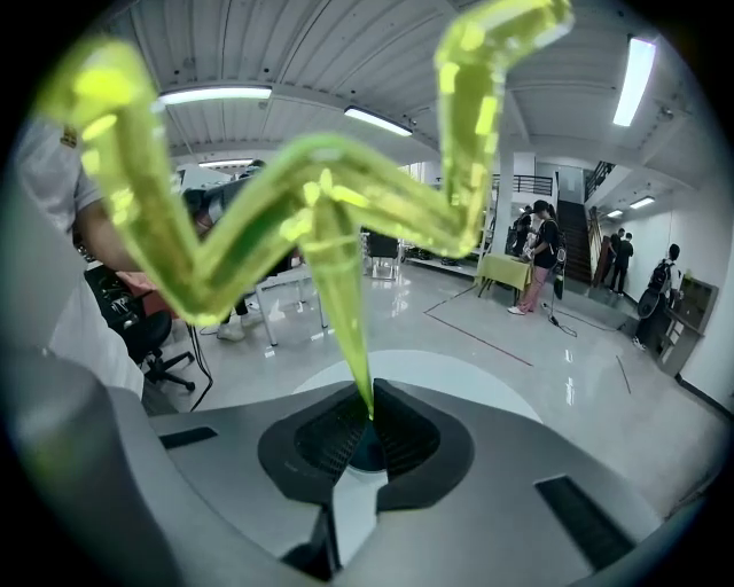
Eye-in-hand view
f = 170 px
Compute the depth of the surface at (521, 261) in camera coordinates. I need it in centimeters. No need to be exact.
186 cm
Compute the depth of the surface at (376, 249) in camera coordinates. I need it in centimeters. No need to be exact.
314 cm
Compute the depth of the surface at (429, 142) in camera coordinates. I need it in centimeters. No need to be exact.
289 cm
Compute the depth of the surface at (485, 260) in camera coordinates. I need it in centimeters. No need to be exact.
229 cm
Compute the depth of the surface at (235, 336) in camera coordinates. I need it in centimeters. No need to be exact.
154 cm
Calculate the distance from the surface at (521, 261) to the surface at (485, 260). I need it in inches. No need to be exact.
21 in
